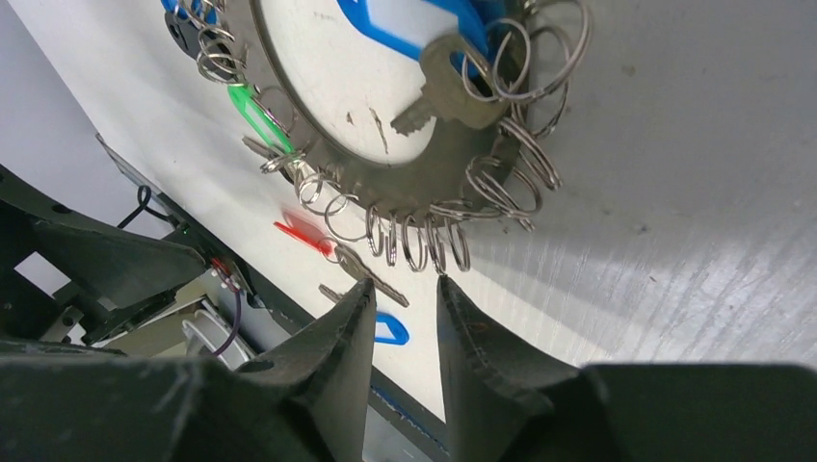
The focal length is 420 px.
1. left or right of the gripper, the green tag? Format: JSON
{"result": "left"}
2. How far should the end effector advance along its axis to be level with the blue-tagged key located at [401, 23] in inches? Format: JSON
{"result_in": 1.5}
